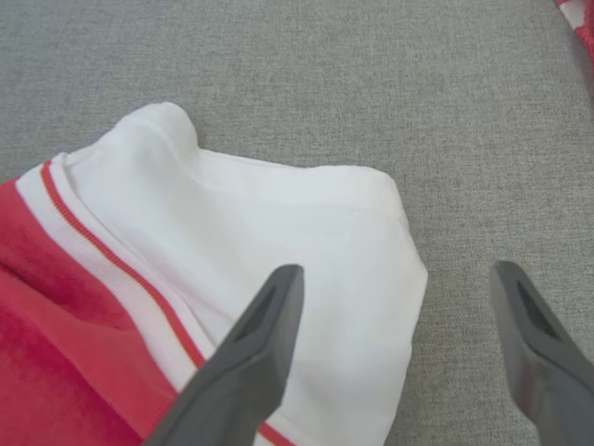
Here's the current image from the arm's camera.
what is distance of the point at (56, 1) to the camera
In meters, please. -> 0.280
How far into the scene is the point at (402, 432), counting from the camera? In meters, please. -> 0.152
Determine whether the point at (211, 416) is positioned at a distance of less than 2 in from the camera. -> No
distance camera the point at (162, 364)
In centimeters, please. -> 16.1
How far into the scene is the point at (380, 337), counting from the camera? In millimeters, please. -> 149
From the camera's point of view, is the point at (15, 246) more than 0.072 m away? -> Yes
